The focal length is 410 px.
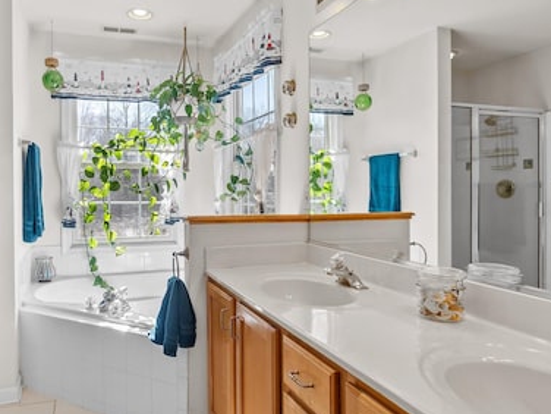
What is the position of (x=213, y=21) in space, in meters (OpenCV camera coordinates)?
(-0.49, -1.45, 3.12)

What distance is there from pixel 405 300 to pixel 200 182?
248 centimetres

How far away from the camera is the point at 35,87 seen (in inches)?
122

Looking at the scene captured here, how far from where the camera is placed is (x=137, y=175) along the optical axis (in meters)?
3.54

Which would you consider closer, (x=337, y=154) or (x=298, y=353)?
(x=298, y=353)

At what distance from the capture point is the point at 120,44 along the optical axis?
3.38 meters

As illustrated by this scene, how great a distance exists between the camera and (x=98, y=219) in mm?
3384

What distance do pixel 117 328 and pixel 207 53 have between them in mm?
2592

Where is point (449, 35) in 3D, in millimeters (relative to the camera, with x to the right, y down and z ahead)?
(563, -569, 1452)

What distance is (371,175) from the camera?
1865 millimetres

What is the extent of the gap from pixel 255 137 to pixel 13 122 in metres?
1.58

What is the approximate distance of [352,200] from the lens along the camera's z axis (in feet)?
6.60

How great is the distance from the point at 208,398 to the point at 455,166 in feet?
5.03

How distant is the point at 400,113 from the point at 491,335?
87 centimetres

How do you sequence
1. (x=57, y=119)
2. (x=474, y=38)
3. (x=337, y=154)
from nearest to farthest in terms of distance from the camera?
(x=474, y=38), (x=337, y=154), (x=57, y=119)

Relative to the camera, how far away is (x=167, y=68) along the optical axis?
352 cm

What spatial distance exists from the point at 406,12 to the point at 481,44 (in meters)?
0.42

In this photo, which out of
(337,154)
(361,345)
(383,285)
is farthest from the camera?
(337,154)

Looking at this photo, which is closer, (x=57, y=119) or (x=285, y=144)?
(x=285, y=144)

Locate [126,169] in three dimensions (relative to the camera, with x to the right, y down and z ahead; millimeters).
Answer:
(-1329, -333, 3474)

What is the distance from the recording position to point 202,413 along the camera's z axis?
2044 millimetres

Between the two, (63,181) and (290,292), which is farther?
(63,181)

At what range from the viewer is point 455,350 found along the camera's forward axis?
1.06 m
